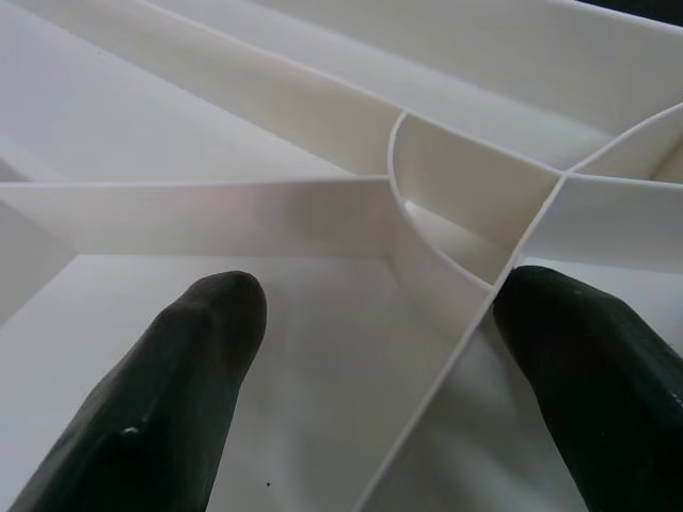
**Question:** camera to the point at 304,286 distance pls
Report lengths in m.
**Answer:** 0.118 meters.

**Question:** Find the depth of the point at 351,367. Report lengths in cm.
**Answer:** 10.0 centimeters.

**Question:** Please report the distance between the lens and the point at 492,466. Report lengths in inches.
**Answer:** 3.3 inches.

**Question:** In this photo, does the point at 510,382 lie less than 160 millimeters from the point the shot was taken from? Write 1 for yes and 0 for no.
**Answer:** 1

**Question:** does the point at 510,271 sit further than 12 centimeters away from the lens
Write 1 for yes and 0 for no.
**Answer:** 0

